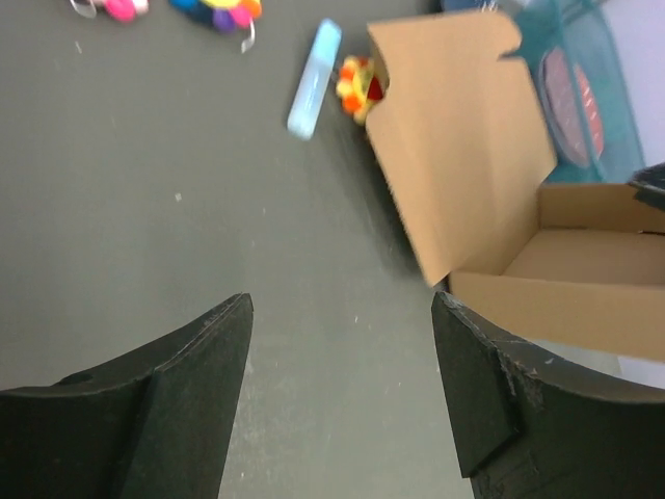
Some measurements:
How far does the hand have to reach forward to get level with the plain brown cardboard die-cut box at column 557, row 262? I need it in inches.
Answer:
8.7
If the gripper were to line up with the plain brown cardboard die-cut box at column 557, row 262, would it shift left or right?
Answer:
right
